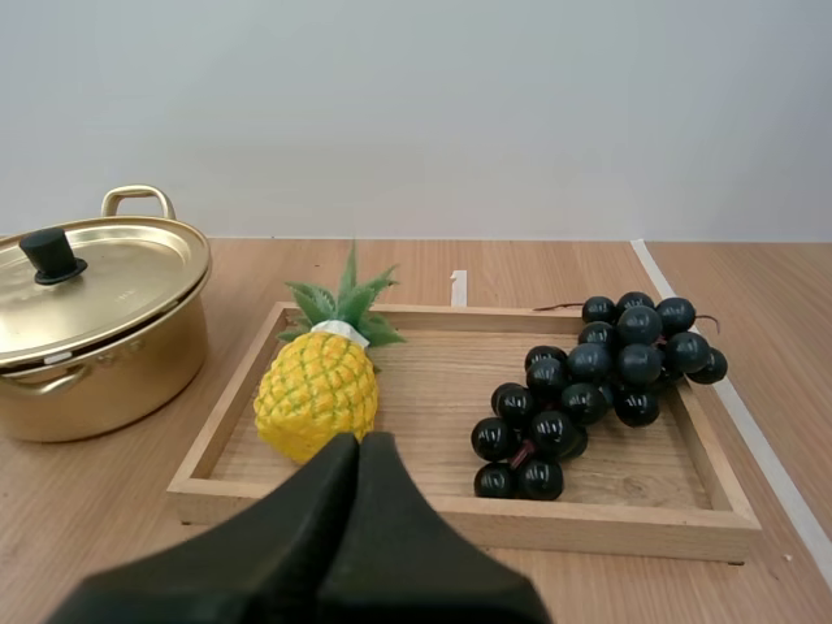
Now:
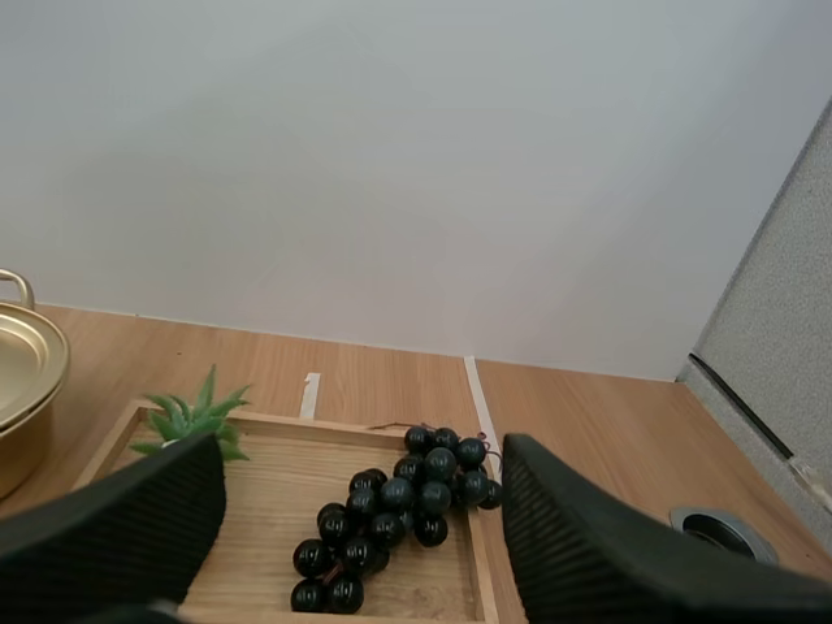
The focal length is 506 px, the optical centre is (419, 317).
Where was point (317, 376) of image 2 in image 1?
[464, 272]
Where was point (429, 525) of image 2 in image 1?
[635, 400]
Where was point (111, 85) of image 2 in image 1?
out of view
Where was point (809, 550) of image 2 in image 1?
out of view
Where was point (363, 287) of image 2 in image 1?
[503, 169]
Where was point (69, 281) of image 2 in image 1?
[207, 209]
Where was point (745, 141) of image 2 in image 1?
out of view
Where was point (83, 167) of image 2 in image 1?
[201, 79]
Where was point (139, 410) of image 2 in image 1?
[284, 311]
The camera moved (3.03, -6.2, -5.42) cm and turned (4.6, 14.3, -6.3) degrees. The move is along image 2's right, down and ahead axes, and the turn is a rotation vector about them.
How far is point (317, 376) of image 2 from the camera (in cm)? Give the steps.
Match in image 1: (464, 272)
Lens distortion: small
Without the rotation = (464, 272) rotated by (-4.6, -14.3, 6.3) degrees = (340, 311)
Disparity in y = 311 - 376 = -65 px
Pixels from centre = 311 - 317 = -6 px
Depth = (focal length × move down - pixels from centre × move ahead) / disparity = (506 × (-6.2) - (-6) × (-5.42)) / (-65) = (-3137.2 - 32.52) / (-65) = -3169.72 / (-65) = 48.8 cm
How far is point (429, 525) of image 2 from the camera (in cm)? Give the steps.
Match in image 1: (635, 400)
Lens distortion: small
Without the rotation = (635, 400) rotated by (-4.6, -14.3, 6.3) degrees = (488, 451)
Disparity in y = 451 - 525 = -74 px
Pixels from centre = 451 - 317 = 134 px
Depth = (focal length × move down - pixels from centre × move ahead) / disparity = (506 × (-6.2) - 134 × (-5.42)) / (-74) = (-3137.2 - (-726.28)) / (-74) = -2410.92 / (-74) = 32.6 cm
